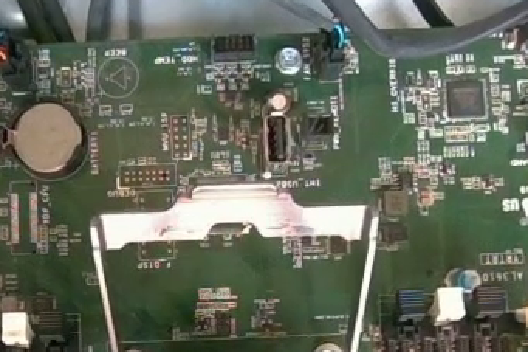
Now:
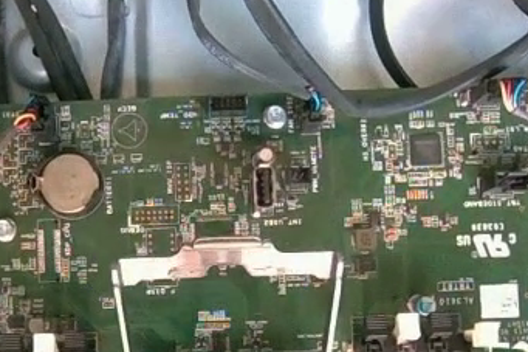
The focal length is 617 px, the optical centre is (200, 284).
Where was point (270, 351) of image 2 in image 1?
[283, 335]
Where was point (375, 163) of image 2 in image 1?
[406, 115]
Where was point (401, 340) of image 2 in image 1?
[441, 320]
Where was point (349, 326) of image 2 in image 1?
[376, 305]
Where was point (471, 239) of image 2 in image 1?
[519, 204]
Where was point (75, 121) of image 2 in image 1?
[54, 67]
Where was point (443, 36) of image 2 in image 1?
out of view
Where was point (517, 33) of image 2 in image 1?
out of view
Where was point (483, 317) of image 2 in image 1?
out of view
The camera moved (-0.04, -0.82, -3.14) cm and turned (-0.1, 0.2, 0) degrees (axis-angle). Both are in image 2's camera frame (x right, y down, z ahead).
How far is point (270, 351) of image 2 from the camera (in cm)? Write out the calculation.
In image 1: (283, 335)
Lens distortion: small
Corrected for the turn = (283, 335) rotated by (0.1, -0.2, 0) degrees = (281, 334)
Disparity in y = 334 − 351 = -17 px
Pixels from centre = 334 − 284 = 50 px
Depth = (focal length × move down − pixels from centre × move ahead) / disparity = (617 × (-0.82) − 50 × (-3.14)) / (-17) = (-505.94 − (-157)) / (-17) = -348.94 / (-17) = 20.5 cm
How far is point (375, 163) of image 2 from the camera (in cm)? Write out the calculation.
In image 1: (406, 115)
Lens distortion: small
Corrected for the turn = (406, 115) rotated by (0.1, -0.2, 0) degrees = (404, 114)
Disparity in y = 114 − 163 = -49 px
Pixels from centre = 114 − 284 = -170 px
Depth = (focal length × move down − pixels from centre × move ahead) / disparity = (617 × (-0.82) − (-170) × (-3.14)) / (-49) = (-505.94 − 533.8) / (-49) = -1039.74 / (-49) = 21.2 cm
